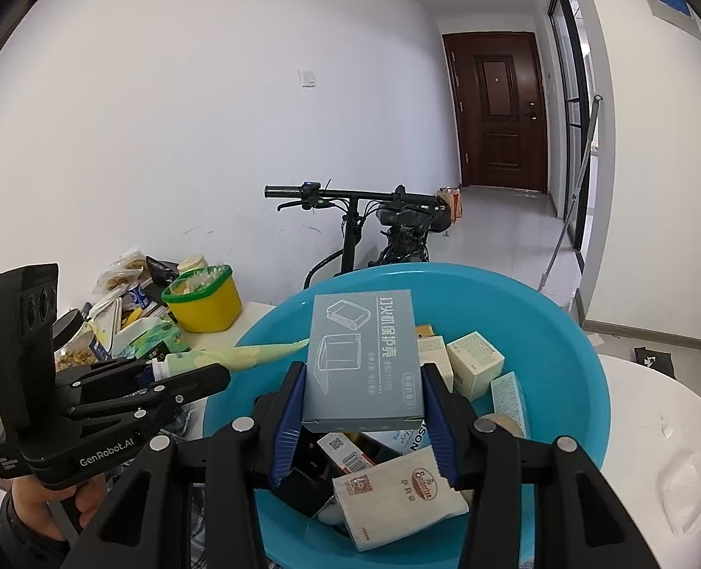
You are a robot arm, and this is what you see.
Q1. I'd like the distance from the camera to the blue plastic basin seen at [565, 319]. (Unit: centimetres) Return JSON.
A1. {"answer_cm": 22.2}

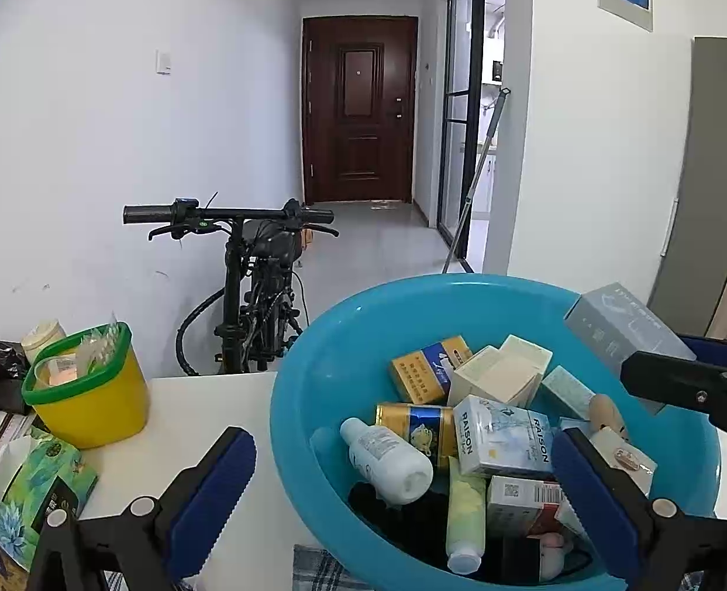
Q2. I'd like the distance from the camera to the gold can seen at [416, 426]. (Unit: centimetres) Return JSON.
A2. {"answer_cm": 27.2}

